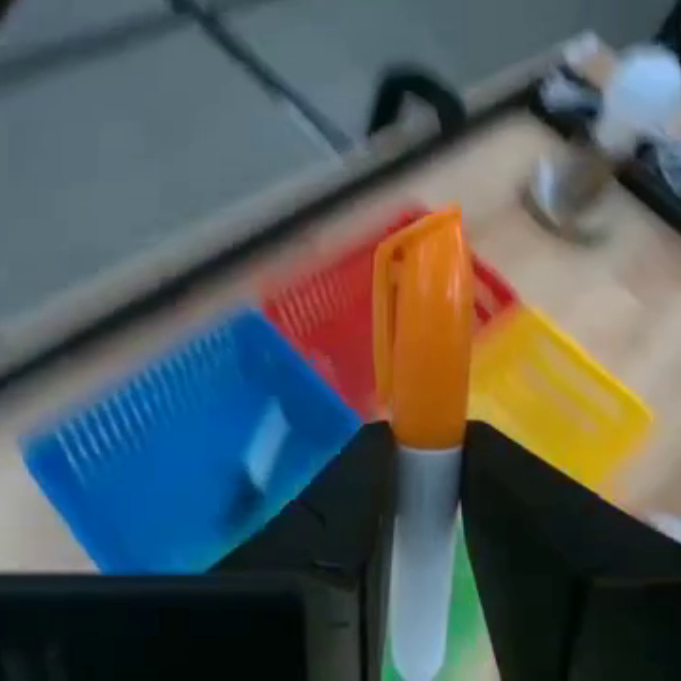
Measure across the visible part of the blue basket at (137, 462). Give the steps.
Real size ≈ 15.3 cm
Opposite edges: (73, 534), (310, 367)
Size in pixels = √((310 - 73)² + (534 - 367)²) = 290 px
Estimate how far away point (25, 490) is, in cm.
36.0
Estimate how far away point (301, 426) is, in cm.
40.0
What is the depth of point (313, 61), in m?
2.020
